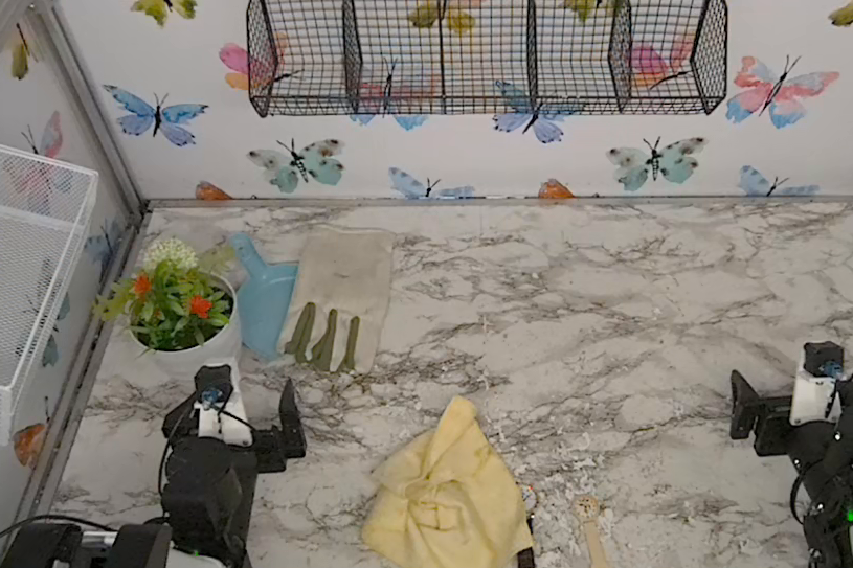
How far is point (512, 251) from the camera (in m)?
1.175
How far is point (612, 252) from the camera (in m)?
1.170
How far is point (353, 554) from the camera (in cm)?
88.7
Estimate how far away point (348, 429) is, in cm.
98.7
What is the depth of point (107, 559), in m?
0.491
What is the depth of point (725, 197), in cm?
127.6
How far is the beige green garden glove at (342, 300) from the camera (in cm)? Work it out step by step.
True size ≈ 11.9 cm
Endpoints: (299, 295), (386, 305)
Size in pixels = √((386 - 299)² + (305 - 295)²) = 88 px
Focal length ≈ 790 px
Depth = focal length × true size / size in pixels = 790 × 11.9 / 88 = 106.8 cm
